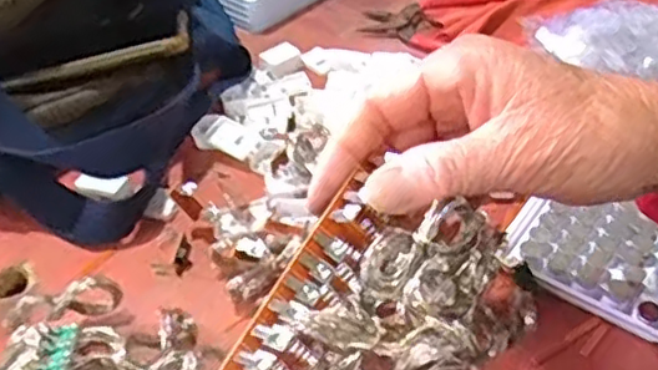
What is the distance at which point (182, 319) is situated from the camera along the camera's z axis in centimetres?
36.8

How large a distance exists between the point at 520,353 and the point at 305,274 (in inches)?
5.48

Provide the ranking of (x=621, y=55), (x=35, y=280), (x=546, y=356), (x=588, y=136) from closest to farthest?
(x=588, y=136) < (x=546, y=356) < (x=35, y=280) < (x=621, y=55)

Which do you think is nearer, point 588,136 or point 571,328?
point 588,136

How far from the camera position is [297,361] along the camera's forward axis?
236 millimetres

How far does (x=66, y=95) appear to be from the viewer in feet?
1.482

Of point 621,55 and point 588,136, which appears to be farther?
point 621,55

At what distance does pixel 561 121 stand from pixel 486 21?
12.18 inches

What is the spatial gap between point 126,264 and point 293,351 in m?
0.190

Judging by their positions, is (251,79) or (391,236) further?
(251,79)

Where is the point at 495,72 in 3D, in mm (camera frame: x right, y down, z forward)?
(59, -40, 267)

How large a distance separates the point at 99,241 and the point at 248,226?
0.076 metres

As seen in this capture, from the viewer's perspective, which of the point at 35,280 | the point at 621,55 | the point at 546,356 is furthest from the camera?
the point at 621,55

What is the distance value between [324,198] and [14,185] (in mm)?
205

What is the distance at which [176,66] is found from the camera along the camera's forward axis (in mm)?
491

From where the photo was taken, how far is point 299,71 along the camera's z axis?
0.503 m

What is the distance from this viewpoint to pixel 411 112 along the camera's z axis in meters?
0.282

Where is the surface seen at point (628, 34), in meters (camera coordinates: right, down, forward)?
(0.206, -0.104, 0.501)

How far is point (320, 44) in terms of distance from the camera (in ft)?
1.788

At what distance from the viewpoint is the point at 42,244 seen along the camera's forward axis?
0.417 metres

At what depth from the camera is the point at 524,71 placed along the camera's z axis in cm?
26.5

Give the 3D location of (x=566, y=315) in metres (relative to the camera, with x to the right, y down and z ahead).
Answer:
(0.114, 0.063, 0.358)

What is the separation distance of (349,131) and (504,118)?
0.057m
